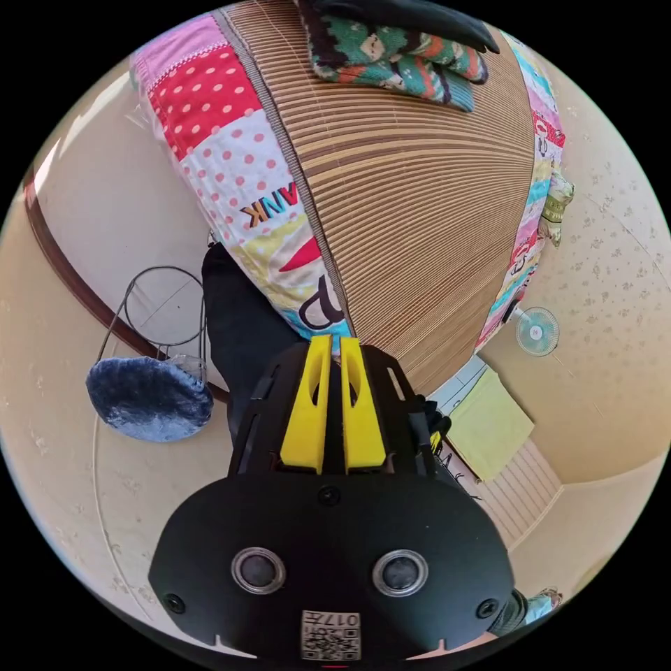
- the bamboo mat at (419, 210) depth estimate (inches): 10.5
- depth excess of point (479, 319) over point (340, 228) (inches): 23.5
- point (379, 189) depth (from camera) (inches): 8.3
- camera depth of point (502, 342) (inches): 55.4
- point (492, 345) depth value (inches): 60.8
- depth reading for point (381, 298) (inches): 14.3
